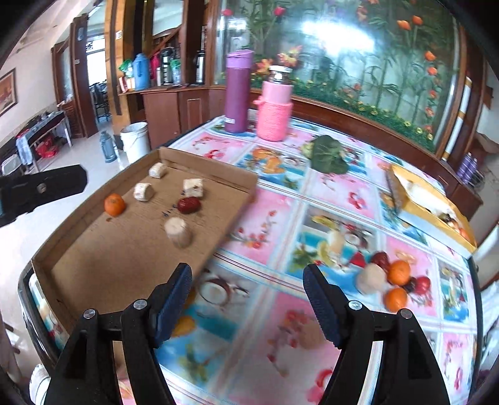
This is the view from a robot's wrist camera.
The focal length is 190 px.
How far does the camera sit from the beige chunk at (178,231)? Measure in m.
Approximately 0.195 m.
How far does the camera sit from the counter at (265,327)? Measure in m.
Approximately 0.161 m.
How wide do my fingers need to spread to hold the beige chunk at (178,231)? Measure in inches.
Around 1.0 in across.
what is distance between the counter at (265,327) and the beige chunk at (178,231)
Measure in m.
I'd say 0.133 m.
